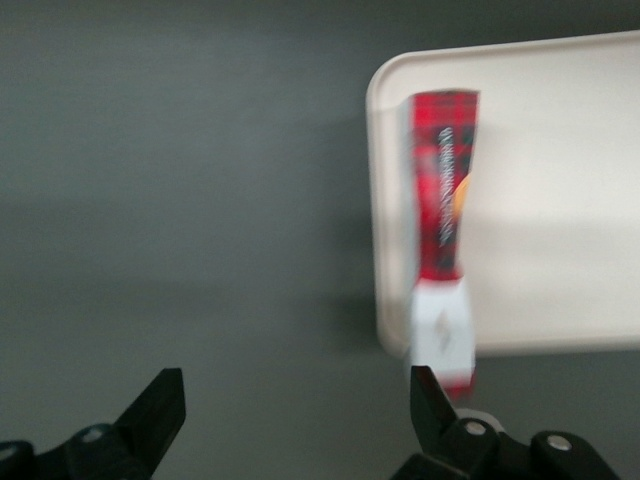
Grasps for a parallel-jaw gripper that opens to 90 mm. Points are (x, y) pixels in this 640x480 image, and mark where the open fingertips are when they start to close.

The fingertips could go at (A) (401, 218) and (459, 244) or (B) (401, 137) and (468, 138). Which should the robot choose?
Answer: A

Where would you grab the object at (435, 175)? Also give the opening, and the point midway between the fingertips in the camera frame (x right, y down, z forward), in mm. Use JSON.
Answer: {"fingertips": [[399, 240], [462, 240]], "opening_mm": 54, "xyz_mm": [93, -4, 334]}

